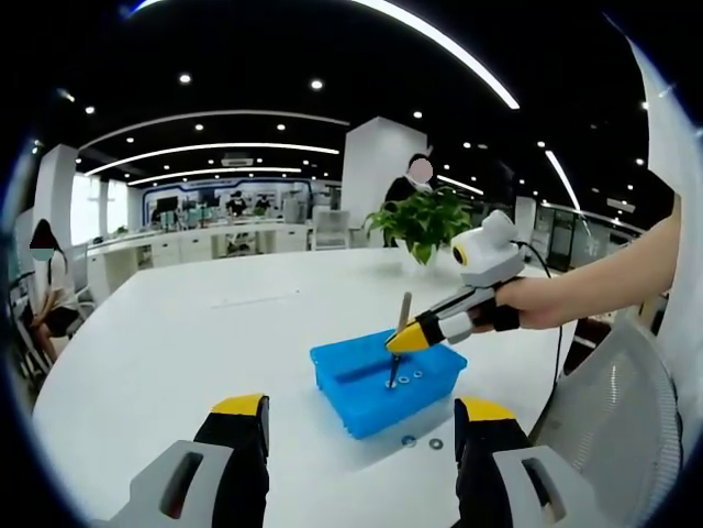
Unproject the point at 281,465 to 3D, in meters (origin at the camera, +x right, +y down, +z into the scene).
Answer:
(-0.079, 0.172, 0.163)

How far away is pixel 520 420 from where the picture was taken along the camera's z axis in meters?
0.21

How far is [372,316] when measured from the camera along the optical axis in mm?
504

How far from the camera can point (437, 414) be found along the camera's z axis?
9.62 inches

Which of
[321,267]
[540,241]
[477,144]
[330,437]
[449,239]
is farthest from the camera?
[540,241]

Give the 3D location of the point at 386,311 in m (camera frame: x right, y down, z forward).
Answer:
(0.050, 0.058, 0.533)

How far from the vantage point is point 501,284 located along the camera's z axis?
0.22m

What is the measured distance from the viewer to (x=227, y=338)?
0.36 meters

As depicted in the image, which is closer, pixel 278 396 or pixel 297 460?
pixel 297 460

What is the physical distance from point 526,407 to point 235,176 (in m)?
5.78

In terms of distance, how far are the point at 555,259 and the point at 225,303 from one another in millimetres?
5795

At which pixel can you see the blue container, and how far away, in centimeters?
(372, 397), 26.9 centimeters

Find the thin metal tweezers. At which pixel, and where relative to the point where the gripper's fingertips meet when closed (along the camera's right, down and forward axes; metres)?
[405,307], offset (0.044, -0.035, 0.147)

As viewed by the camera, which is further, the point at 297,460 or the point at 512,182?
the point at 512,182

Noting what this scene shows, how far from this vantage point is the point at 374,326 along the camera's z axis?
0.46 m

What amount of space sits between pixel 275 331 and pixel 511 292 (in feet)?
1.27

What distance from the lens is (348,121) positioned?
121.64 inches

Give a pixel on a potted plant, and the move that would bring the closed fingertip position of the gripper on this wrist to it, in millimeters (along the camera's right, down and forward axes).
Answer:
(423, 224), offset (182, -252, 580)

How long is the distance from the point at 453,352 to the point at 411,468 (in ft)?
0.52

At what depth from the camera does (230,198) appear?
4.32 m
